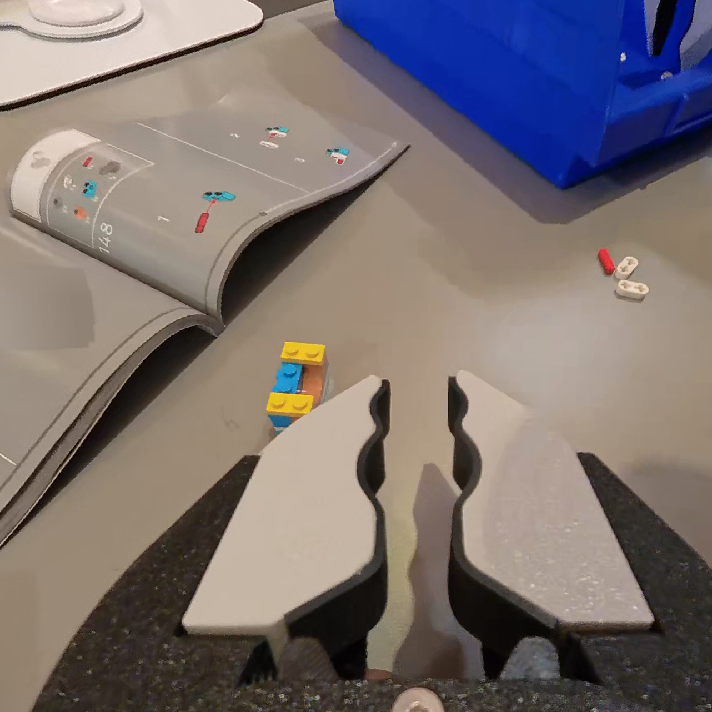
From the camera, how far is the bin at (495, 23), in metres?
about 0.260 metres
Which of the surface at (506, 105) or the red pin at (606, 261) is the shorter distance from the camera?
the red pin at (606, 261)
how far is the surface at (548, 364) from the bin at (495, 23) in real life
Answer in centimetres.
about 19.3 centimetres
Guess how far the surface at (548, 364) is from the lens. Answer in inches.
about 7.7 inches
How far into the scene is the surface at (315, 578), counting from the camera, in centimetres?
about 6.7 centimetres
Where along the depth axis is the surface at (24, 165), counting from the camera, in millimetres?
about 248 millimetres
